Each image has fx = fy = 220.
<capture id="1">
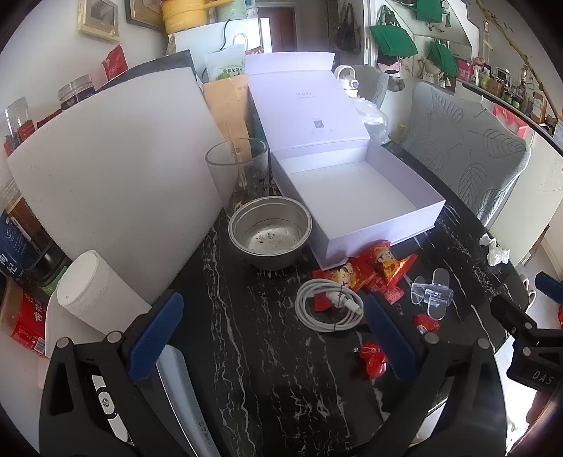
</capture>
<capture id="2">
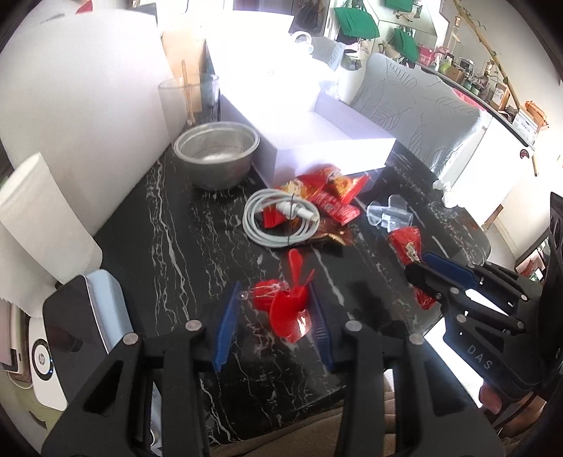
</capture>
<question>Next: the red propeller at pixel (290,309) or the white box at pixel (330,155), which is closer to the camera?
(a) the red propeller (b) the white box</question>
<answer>a</answer>
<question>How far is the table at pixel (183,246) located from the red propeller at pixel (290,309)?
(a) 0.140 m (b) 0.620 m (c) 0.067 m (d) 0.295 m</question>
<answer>a</answer>
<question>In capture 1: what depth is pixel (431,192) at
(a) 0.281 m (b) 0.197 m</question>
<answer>a</answer>
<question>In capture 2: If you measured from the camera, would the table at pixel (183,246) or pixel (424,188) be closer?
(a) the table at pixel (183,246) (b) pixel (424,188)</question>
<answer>a</answer>
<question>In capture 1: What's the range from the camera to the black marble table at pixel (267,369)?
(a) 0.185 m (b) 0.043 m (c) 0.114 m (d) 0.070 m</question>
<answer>a</answer>
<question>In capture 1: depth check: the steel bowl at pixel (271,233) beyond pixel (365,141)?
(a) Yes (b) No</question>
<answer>b</answer>
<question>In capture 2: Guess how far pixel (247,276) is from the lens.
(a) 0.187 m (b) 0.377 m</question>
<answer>a</answer>
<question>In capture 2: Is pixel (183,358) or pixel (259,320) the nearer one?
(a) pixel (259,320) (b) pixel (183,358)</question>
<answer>b</answer>
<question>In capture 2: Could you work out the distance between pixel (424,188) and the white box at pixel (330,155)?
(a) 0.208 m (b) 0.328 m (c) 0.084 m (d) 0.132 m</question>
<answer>a</answer>
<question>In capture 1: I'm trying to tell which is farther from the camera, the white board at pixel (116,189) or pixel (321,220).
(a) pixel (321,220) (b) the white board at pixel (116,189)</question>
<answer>a</answer>
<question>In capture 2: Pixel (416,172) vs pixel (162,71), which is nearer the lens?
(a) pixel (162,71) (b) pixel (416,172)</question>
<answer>a</answer>
